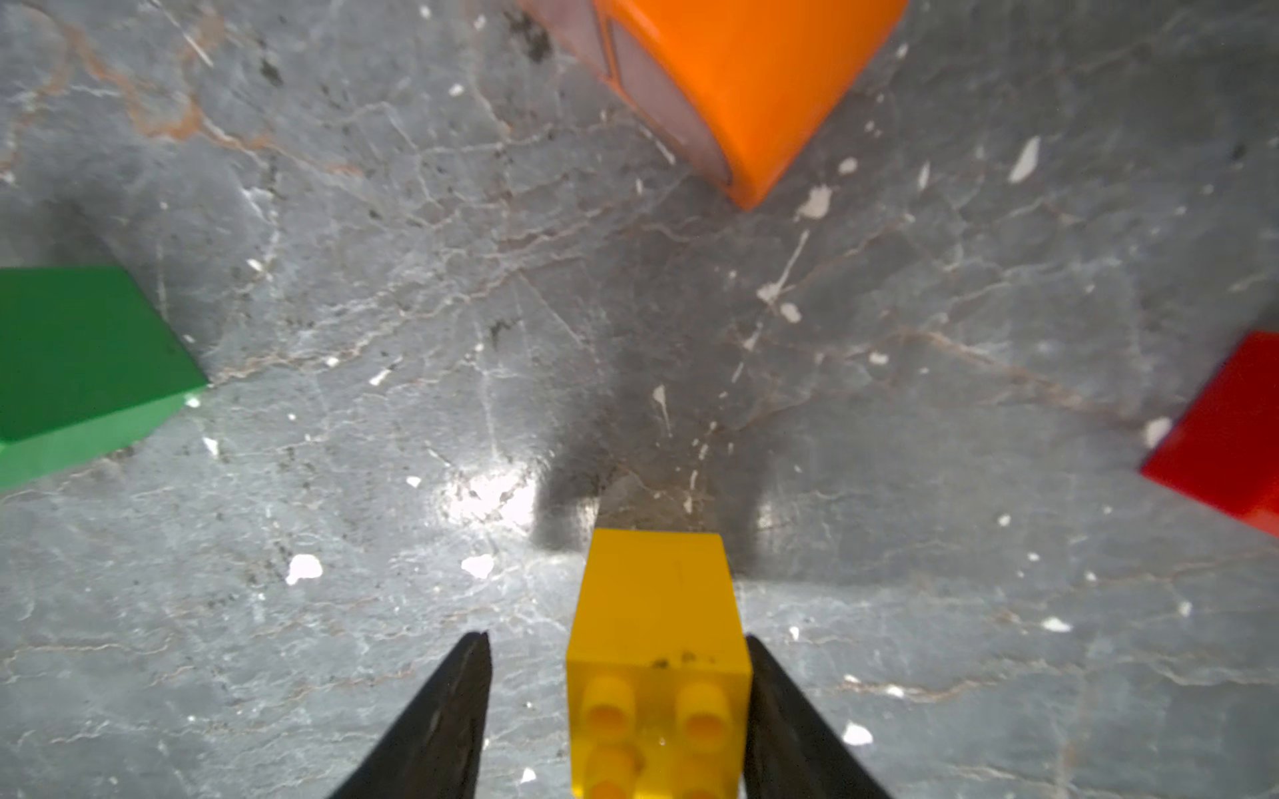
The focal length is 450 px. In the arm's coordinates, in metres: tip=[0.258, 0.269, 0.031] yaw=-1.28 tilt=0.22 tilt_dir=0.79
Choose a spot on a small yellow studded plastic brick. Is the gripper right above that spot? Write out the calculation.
Small yellow studded plastic brick: pixel (653, 622)
Where the gripper would land: (618, 656)
Offset right in the picture ≈ 0.007 m
Offset up in the picture ≈ 0.013 m
Picture right, in the arm's axes = (cos(yaw), sin(yaw)) = (cos(-1.28), sin(-1.28)) = (0.287, -0.958)
Picture up, in the arm's axes = (-sin(yaw), cos(yaw)) = (0.958, 0.287)
Move = offset right · picture right + offset up · picture up = 0.007 · (0.287, -0.958) + 0.013 · (0.958, 0.287) = (0.014, -0.003) m
Target = tip + move = (0.258, 0.269) + (0.014, -0.003) = (0.272, 0.266) m
Length of the move = √(0.014² + (-0.003)²) = 0.014 m
Lined up (within 0.02 m)? 0.014 < 0.02, so yes
